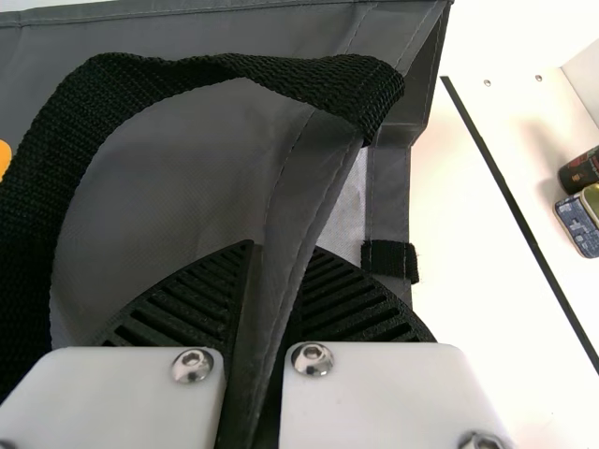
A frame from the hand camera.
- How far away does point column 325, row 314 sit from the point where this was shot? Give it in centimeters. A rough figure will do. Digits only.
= 9
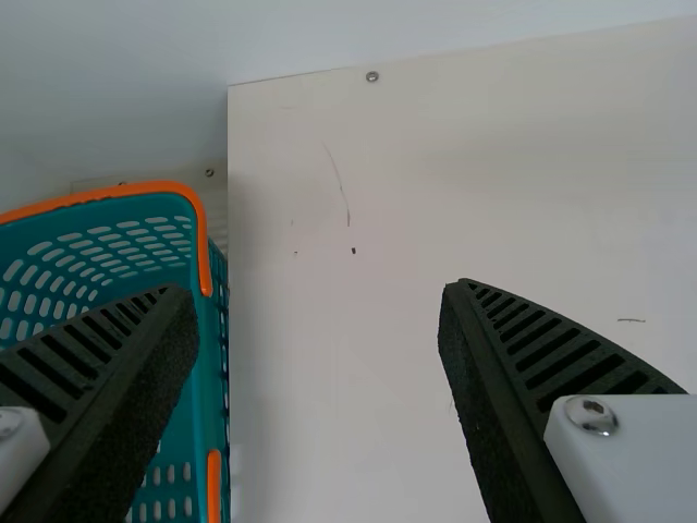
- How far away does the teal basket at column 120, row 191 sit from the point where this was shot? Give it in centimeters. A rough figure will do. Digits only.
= 44
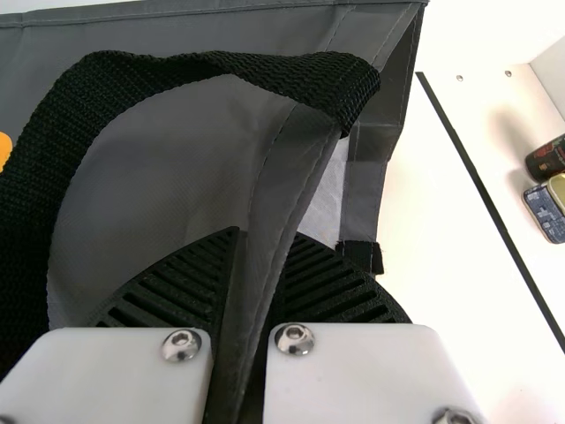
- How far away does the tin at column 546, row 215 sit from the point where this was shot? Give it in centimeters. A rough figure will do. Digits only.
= 52
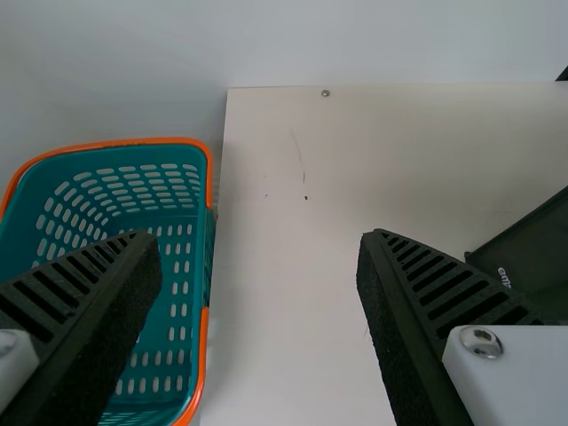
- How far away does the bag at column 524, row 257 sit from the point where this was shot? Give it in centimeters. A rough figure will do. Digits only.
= 35
